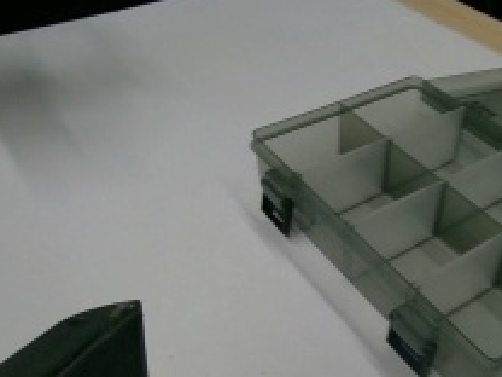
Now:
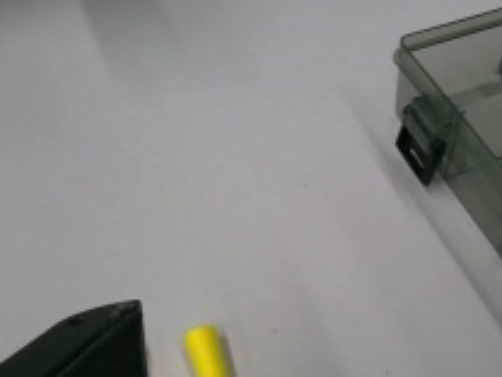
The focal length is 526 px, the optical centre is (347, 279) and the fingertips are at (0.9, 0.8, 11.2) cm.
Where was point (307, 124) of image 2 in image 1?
[192, 204]
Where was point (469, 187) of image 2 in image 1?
[319, 232]
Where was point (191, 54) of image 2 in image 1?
[96, 162]
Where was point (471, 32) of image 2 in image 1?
[308, 124]
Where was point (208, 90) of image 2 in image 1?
[110, 187]
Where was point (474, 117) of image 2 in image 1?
[310, 178]
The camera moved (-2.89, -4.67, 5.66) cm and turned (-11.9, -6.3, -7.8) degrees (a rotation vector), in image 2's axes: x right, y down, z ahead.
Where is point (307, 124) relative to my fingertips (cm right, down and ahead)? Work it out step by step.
In image 1: (192, 204)
Lens distortion: small
Corrected for the turn = (192, 204) rotated by (11.9, 6.3, 7.8) degrees = (266, 74)
Shift in y = 74 − 124 = -50 px
Pixels from centre = 74 − 279 = -205 px
Depth = (focal length × move down − pixels from centre × move ahead) ÷ shift = (526 × (-4.67) − (-205) × 5.66) ÷ (-50) = (-2456.42 − (-1160.3)) ÷ (-50) = -1296.12 ÷ (-50) = 25.9 cm
Right of the camera = (x − centre x) × depth ÷ focal length = (307 − 347) × 25.9 ÷ 526 = -2.0 cm
Down from the camera = (y − centre y) × depth ÷ focal length = (124 − 279) × 25.9 ÷ 526 = -7.6 cm
Offset = (right, down, depth) − fingertips = (-2.0, -7.6, 25.9) − (0.9, 0.8, 11.2) = (-2.9, -8.4, 14.7) cm
Between the fingers? no
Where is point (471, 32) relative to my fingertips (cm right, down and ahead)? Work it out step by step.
In image 1: (308, 124)
Lens distortion: small
Corrected for the turn = (308, 124) rotated by (11.9, 6.3, 7.8) degrees = (396, -4)
Shift in x = 396 − 471 = -75 px
Pixels from centre = 396 − 347 = 49 px
Depth = (focal length × move right − pixels from centre × move ahead) ÷ shift = (526 × (-2.89) − 49 × 5.66) ÷ (-75) = (-1520.14 − 277.34) ÷ (-75) = -1797.48 ÷ (-75) = 24.0 cm
Right of the camera = (x − centre x) × depth ÷ focal length = (471 − 347) × 24.0 ÷ 526 = 5.7 cm
Down from the camera = (y − centre y) × depth ÷ focal length = (32 − 279) × 24.0 ÷ 526 = -11.3 cm
Offset = (right, down, depth) − fingertips = (5.7, -11.3, 24.0) − (0.9, 0.8, 11.2) = (4.8, -12.1, 12.8) cm
Between the fingers? no
